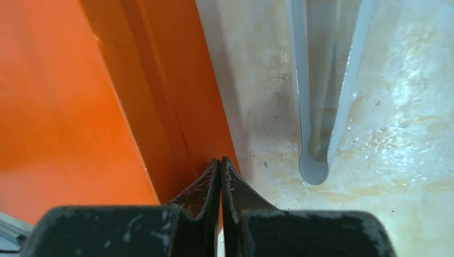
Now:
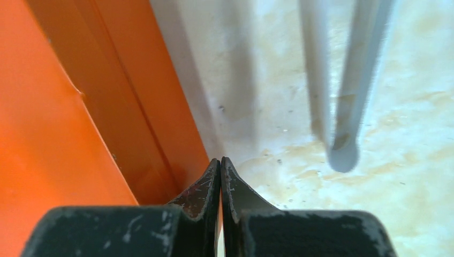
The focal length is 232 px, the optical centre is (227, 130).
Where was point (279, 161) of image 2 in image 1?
[265, 164]
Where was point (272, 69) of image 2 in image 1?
[259, 75]
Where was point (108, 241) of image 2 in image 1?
on the gripper
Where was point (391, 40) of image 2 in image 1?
[379, 55]
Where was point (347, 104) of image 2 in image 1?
[331, 117]
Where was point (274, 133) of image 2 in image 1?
[261, 136]
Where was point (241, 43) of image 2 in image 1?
[233, 48]
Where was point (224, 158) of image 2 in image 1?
on the gripper
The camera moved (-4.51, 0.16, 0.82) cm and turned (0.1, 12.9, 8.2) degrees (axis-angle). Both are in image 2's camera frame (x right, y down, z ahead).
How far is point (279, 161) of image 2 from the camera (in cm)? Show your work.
In image 1: (265, 164)
Lens distortion: small
Corrected for the turn = (265, 164) rotated by (-0.1, -12.9, -8.2) degrees = (217, 162)
Parallax in x = 217 - 279 = -62 px
Pixels from centre = 217 - 227 = -10 px
Depth = (focal length × move right - pixels from centre × move ahead) / parallax = (232 × (-4.51) - (-10) × 0.82) / (-62) = (-1046.32 - (-8.2)) / (-62) = -1038.12 / (-62) = 16.7 cm
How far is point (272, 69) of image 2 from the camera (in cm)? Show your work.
In image 1: (259, 75)
Lens distortion: small
Corrected for the turn = (259, 75) rotated by (-0.1, -12.9, -8.2) degrees = (199, 75)
Parallax in x = 199 - 272 = -73 px
Pixels from centre = 199 - 227 = -28 px
Depth = (focal length × move right - pixels from centre × move ahead) / parallax = (232 × (-4.51) - (-28) × 0.82) / (-73) = (-1046.32 - (-22.96)) / (-73) = -1023.36 / (-73) = 14.0 cm
